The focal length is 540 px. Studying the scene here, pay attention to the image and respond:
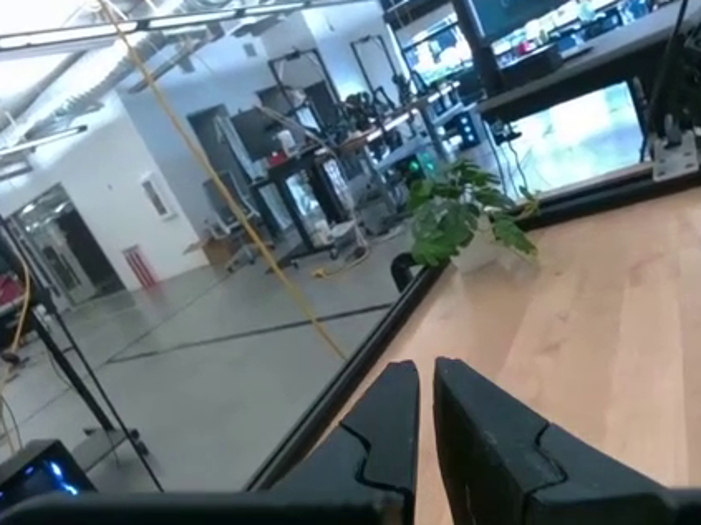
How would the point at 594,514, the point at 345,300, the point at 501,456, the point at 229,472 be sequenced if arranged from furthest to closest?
1. the point at 345,300
2. the point at 229,472
3. the point at 501,456
4. the point at 594,514

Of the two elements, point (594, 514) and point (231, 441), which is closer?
point (594, 514)

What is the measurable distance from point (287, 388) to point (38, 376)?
7.152 ft

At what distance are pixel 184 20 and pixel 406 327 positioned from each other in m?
4.990

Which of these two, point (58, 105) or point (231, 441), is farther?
point (58, 105)

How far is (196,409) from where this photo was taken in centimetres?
287.3

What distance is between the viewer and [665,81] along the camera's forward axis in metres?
0.639

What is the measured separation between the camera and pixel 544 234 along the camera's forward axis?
70.2 cm

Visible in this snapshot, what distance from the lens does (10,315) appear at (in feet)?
8.635

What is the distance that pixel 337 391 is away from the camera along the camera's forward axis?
0.537 meters

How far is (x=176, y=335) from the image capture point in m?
4.262

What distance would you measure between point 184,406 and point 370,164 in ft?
8.480

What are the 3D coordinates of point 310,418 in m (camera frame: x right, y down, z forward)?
(-0.037, 0.148, 0.505)

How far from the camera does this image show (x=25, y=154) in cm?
481.1

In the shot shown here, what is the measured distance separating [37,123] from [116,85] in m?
0.755

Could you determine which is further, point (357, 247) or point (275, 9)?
point (275, 9)

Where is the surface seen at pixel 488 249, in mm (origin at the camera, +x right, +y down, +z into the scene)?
(173, -16, 670)

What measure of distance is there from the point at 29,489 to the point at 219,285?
3020 millimetres

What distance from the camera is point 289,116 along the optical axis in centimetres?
497.2

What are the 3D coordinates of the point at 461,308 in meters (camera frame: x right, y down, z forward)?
(0.127, 0.053, 0.609)

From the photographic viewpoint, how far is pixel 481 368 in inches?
18.58

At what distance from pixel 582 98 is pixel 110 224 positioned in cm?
479.6

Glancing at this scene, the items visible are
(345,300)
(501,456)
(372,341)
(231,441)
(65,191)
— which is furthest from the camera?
(65,191)
